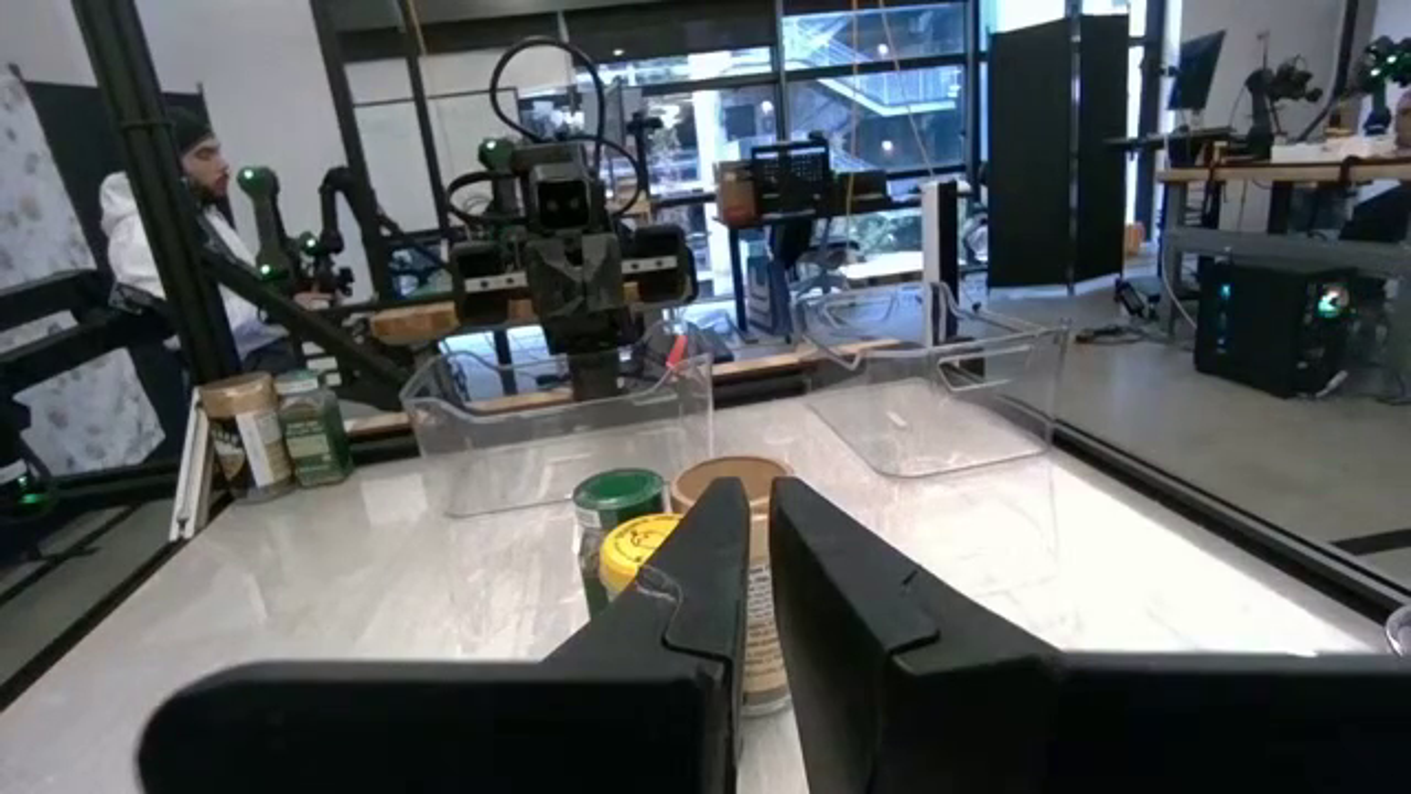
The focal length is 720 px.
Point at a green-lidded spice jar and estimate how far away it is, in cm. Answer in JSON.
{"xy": [311, 417], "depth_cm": 66.4}
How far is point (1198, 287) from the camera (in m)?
3.053
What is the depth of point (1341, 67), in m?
3.069
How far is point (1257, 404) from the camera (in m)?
2.628
